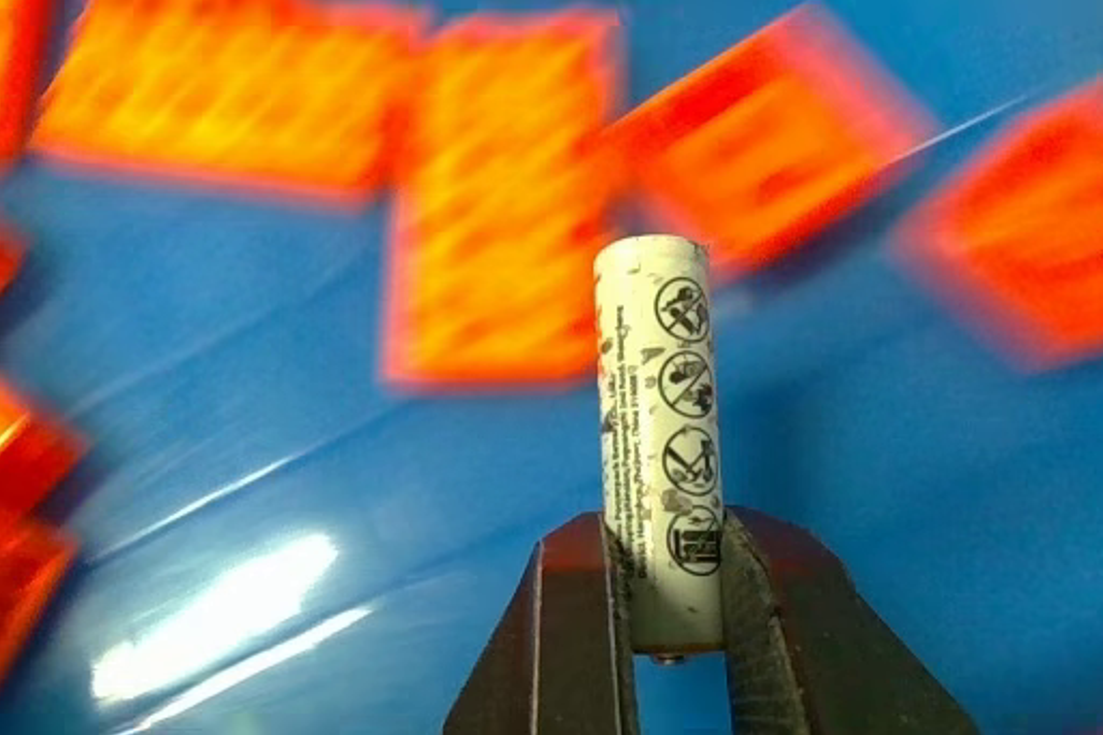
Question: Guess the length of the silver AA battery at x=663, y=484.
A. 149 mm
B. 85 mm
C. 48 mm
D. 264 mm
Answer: C

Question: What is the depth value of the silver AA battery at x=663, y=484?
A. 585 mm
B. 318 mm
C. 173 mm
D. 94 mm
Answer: D

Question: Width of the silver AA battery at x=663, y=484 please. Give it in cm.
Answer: 1.3 cm

